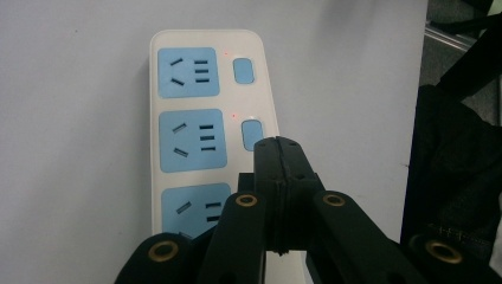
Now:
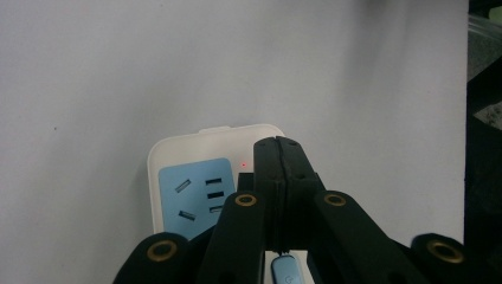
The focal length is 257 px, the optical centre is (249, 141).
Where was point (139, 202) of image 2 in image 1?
[139, 91]
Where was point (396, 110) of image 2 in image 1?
[361, 49]
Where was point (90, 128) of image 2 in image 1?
[105, 34]
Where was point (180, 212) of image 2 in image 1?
[172, 80]
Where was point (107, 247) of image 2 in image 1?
[109, 121]
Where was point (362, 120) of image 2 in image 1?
[332, 53]
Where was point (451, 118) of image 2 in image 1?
[408, 61]
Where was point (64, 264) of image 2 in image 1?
[73, 128]
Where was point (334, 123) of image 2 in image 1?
[307, 53]
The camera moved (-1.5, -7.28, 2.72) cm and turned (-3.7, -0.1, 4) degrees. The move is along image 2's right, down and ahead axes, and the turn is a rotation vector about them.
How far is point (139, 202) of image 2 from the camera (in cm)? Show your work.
In image 1: (139, 91)
Lens distortion: small
Corrected for the turn = (139, 91) rotated by (3.7, 0.1, -4) degrees = (134, 82)
Disparity in y = 82 - 202 = -120 px
Pixels from centre = 82 - 141 = -59 px
Depth = (focal length · move down - pixels from centre · move ahead) / disparity = (257 · (-7.28) - (-59) · 2.72) / (-120) = (-1870.96 - (-160.48)) / (-120) = -1710.48 / (-120) = 14.3 cm
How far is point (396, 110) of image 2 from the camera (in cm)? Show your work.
In image 1: (361, 49)
Lens distortion: small
Corrected for the turn = (361, 49) rotated by (3.7, 0.1, -4) degrees = (357, 22)
Disparity in y = 22 - 110 = -88 px
Pixels from centre = 22 - 141 = -119 px
Depth = (focal length · move down - pixels from centre · move ahead) / disparity = (257 · (-7.28) - (-119) · 2.72) / (-88) = (-1870.96 - (-323.68)) / (-88) = -1547.28 / (-88) = 17.6 cm
